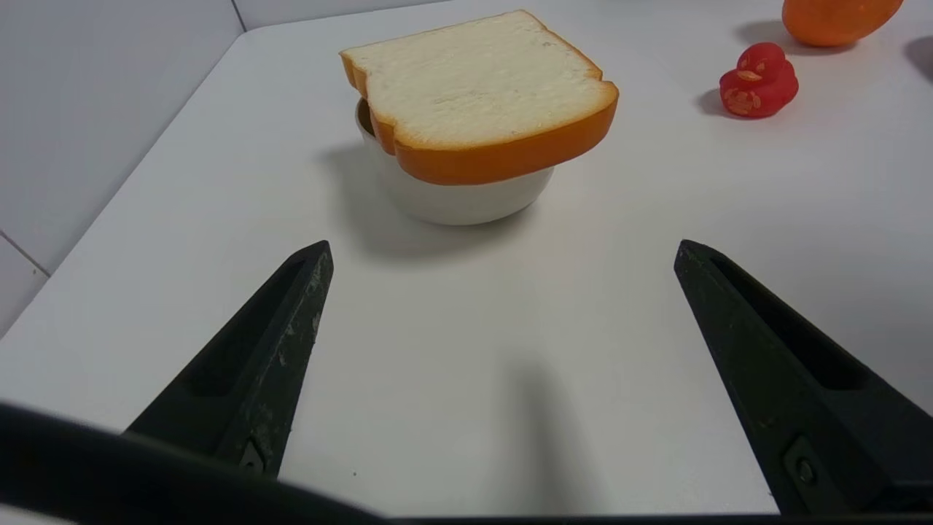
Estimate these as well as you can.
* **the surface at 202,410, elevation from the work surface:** 4.6 inches
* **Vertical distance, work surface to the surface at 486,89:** 3.1 inches
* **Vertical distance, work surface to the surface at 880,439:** 4.3 inches
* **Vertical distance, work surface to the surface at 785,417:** 3.8 inches
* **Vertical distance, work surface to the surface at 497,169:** 2.7 inches
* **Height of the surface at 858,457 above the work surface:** 4.2 inches
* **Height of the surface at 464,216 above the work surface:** 0.7 inches
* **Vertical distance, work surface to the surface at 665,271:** 0.0 inches
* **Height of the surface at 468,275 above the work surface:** 0.0 inches
